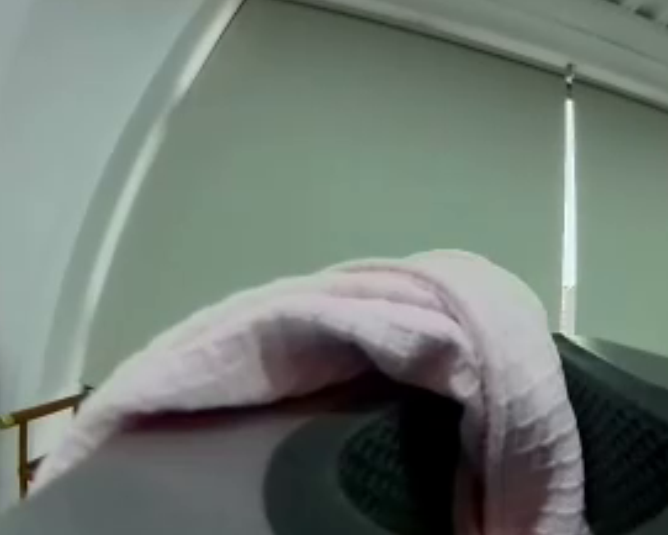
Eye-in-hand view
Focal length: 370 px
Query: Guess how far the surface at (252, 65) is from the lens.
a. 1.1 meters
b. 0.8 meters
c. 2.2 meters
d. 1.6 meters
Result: d.
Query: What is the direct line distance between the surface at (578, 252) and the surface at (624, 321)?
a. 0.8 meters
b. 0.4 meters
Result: b.
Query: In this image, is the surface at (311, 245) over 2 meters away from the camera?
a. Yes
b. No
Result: b.
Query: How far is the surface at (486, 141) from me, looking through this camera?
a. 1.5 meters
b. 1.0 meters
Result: a.
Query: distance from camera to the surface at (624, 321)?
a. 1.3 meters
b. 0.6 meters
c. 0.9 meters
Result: a.
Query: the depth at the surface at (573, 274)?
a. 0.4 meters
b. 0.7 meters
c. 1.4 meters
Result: c.
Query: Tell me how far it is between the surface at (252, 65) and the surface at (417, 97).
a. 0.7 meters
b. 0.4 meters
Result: a.
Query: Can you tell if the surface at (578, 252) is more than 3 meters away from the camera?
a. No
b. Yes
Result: a.
